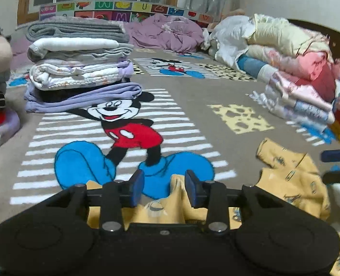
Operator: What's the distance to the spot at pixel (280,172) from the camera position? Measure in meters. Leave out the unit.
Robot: 0.248
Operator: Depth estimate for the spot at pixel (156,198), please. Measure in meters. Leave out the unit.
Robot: 0.193
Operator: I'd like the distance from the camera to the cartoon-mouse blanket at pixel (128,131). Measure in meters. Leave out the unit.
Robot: 0.293
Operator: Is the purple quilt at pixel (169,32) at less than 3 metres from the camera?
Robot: Yes
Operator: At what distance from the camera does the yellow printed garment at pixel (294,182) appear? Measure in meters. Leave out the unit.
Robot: 0.222
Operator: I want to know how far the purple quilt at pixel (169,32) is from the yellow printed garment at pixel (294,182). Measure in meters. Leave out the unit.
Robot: 1.389
